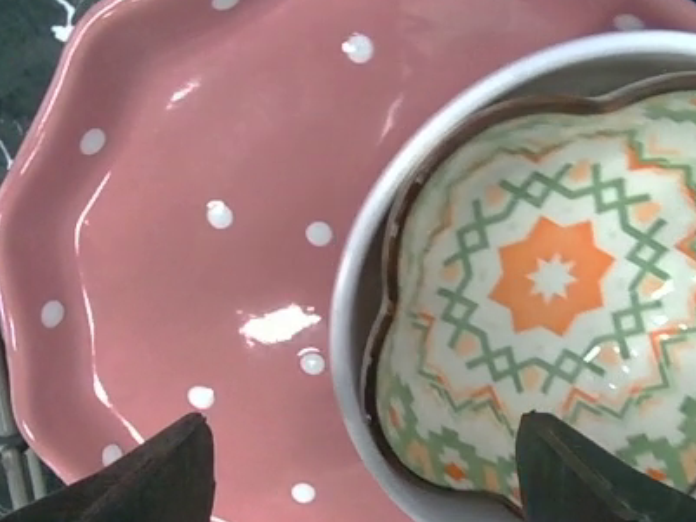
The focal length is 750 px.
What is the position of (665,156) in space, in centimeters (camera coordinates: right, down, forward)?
(6.6, -2.1, 15.5)

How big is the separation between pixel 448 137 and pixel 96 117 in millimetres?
81

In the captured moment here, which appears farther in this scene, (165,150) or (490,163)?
(165,150)

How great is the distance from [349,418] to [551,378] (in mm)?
56

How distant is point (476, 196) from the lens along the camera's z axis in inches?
6.39

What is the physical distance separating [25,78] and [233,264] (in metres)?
0.093

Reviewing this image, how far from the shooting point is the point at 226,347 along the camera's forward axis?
0.644 ft

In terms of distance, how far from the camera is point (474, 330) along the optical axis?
6.74 inches

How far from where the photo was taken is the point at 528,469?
13.3cm

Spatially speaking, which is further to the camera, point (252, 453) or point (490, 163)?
point (252, 453)

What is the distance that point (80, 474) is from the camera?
191 millimetres

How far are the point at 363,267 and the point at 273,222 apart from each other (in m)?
0.048

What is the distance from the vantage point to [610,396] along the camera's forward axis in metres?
0.176

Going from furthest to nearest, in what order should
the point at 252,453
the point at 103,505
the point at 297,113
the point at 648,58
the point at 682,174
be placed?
the point at 252,453 > the point at 297,113 > the point at 682,174 > the point at 648,58 > the point at 103,505

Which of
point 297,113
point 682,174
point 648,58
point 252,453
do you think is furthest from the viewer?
point 252,453

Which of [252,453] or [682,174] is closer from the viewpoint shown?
[682,174]

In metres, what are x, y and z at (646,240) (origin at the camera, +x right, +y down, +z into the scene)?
(0.067, -0.005, 0.166)

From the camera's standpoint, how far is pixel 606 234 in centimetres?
16.7

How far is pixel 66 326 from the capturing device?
0.187 metres

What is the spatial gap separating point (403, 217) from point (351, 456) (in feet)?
0.282

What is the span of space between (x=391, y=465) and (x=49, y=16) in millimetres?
161

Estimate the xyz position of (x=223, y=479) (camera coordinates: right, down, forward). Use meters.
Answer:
(-0.035, 0.061, 0.207)

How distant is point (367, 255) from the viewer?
0.474ft
